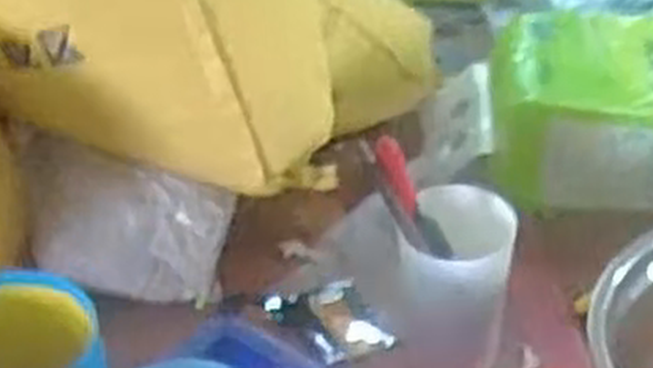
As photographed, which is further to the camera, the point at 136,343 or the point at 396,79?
the point at 396,79

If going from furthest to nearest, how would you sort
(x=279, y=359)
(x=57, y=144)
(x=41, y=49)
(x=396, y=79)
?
(x=396, y=79) → (x=57, y=144) → (x=41, y=49) → (x=279, y=359)

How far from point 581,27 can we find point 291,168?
0.261 meters

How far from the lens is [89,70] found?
0.640 meters

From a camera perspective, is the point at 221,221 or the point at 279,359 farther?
the point at 221,221

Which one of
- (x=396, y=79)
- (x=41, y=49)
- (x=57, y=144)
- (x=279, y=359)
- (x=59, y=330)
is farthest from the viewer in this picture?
(x=396, y=79)

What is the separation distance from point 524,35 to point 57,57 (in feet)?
1.175

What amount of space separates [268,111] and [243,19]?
0.056m

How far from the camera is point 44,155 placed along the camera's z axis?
69.7 centimetres

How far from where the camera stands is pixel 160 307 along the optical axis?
708 mm

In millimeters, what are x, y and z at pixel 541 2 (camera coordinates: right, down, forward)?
(191, -161, 1005)

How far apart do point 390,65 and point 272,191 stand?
8.10 inches

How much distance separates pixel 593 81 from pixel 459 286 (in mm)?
242

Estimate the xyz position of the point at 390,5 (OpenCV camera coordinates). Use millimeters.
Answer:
(50, -139, 890)

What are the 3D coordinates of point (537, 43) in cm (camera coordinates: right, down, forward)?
(15.1, -10.1, 81.4)

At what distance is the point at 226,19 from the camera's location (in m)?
0.652

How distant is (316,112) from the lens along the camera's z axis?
0.714 meters

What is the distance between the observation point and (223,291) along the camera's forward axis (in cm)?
71.7

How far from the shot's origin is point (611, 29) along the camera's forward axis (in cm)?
82.3

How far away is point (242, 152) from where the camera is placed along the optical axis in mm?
673

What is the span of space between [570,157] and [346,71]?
18.5 centimetres

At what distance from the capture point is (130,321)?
70.3cm

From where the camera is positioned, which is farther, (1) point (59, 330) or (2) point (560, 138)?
(2) point (560, 138)
